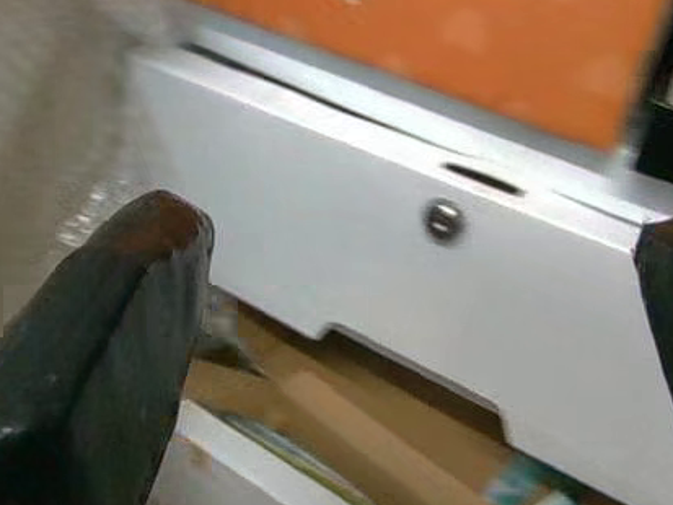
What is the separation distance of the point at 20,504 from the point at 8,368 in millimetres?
11

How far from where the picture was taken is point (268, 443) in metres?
0.469

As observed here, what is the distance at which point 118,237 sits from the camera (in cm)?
7.9

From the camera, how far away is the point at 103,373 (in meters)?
0.066

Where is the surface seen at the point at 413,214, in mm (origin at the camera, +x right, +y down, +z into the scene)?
(38, -19, 330)

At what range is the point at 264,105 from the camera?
0.344 meters

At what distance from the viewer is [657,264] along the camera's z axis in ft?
0.305

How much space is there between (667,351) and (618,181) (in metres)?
0.214

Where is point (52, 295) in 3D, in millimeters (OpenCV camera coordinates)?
(-29, 4, 69)

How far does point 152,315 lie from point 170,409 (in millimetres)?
17

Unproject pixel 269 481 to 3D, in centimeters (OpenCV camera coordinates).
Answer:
(-4.3, 14.9, 45.0)

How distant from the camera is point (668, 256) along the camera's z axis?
0.089 meters

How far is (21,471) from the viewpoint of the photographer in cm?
5.9

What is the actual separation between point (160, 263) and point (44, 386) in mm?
21

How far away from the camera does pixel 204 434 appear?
0.467 metres

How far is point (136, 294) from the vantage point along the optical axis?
0.236 feet

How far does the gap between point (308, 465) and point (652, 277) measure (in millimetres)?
397
